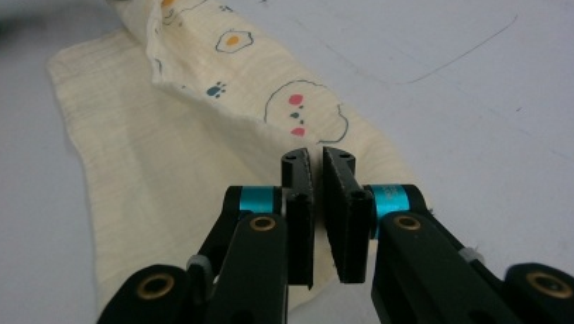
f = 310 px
Could you tell me how far apart the spot at 137,158 and the spot at 529,69 really are?
(a) 264 mm (b) 565 mm
a
Quick check: how far is the spot at 426,14 from the spot at 26,181?
(a) 114 mm (b) 190 mm (c) 319 mm
c
I'm checking: the spot at 78,116 further than 100 mm from the camera?
(a) Yes (b) No
a
What's the camera's distance to the spot at 529,69?
(a) 203 mm (b) 82 mm (c) 129 mm
a
